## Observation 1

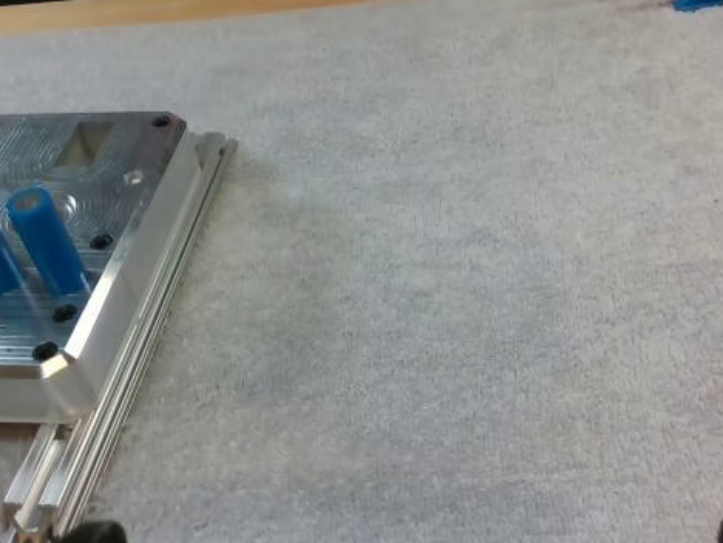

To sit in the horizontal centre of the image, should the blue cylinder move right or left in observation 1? right
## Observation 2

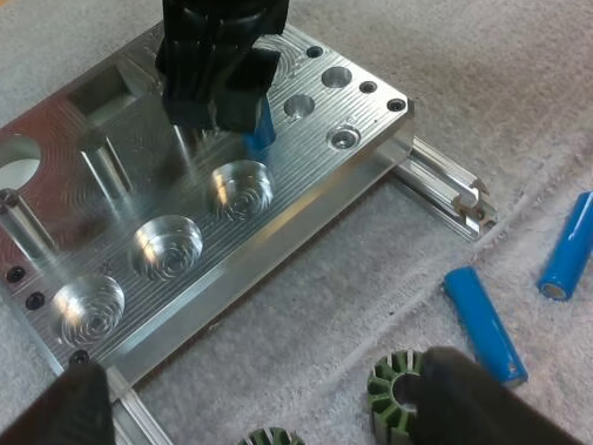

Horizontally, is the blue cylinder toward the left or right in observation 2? right
